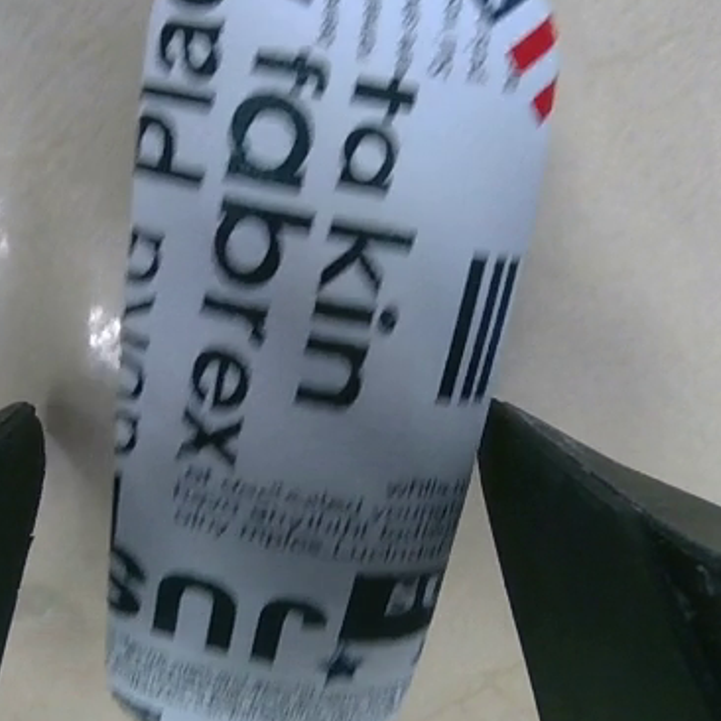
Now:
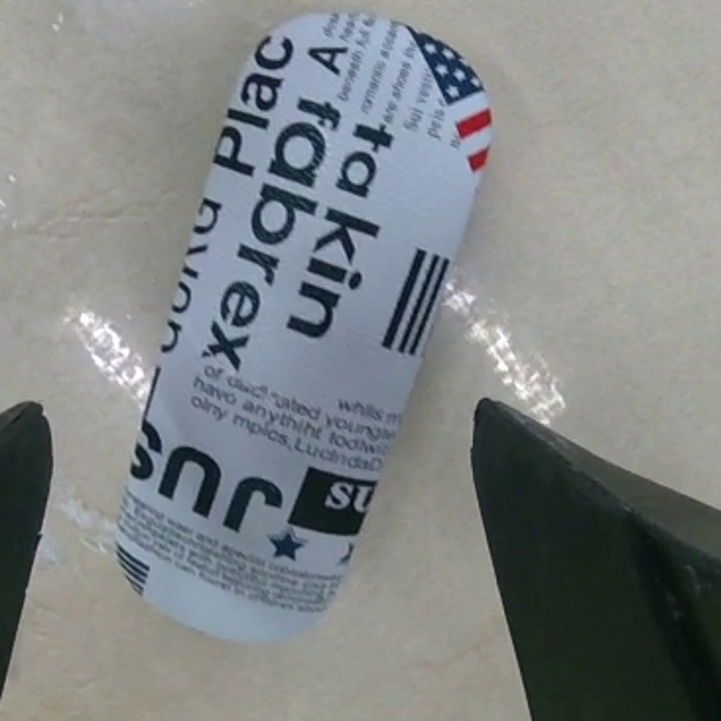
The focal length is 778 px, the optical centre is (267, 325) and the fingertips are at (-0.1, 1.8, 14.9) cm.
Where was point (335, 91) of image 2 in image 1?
[312, 32]
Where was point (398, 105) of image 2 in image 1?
[415, 40]
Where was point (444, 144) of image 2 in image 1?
[493, 92]
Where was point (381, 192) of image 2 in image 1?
[408, 181]
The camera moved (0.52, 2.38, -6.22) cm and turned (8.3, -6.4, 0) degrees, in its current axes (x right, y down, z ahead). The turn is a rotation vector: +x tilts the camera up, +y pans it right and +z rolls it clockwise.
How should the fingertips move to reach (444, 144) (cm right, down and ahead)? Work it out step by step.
In image 1: (493, 92)
Lens distortion: small
Corrected for the turn = (493, 92) rotated by (-8.3, 6.4, 0) degrees = (582, 204)
Parallax in x = 582 - 444 = 138 px
Pixels from centre = 582 - 267 = 315 px
Depth = (focal length * move right - pixels from centre * move ahead) / parallax = (778 * 0.52 - 315 * (-6.22)) / 138 = (404.56 - (-1959.3)) / 138 = 2363.86 / 138 = 17.1 cm
Right of the camera = (x - centre x) * depth / focal length = (444 - 267) * 17.1 / 778 = 3.9 cm
Down from the camera = (y - centre y) * depth / focal length = (144 - 325) * 17.1 / 778 = -4.0 cm
From the fingertips = (right, down, depth) - fingertips = (3.9, -4.0, 17.1) - (-0.1, 1.8, 14.9) = (4.0, -5.8, 2.2) cm
Is that point where the fingertips would close? no
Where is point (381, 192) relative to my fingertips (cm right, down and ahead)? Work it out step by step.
In image 1: (408, 181)
Lens distortion: small
Corrected for the turn = (408, 181) rotated by (-8.3, 6.4, 0) degrees = (497, 293)
Parallax in x = 497 - 381 = 116 px
Pixels from centre = 497 - 267 = 230 px
Depth = (focal length * move right - pixels from centre * move ahead) / parallax = (778 * 0.52 - 230 * (-6.22)) / 116 = (404.56 - (-1430.6)) / 116 = 1835.16 / 116 = 15.8 cm
Right of the camera = (x - centre x) * depth / focal length = (381 - 267) * 15.8 / 778 = 2.3 cm
Down from the camera = (y - centre y) * depth / focal length = (192 - 325) * 15.8 / 778 = -2.7 cm
From the fingertips = (right, down, depth) - fingertips = (2.3, -2.7, 15.8) - (-0.1, 1.8, 14.9) = (2.4, -4.5, 0.9) cm
Is that point where the fingertips would close? no
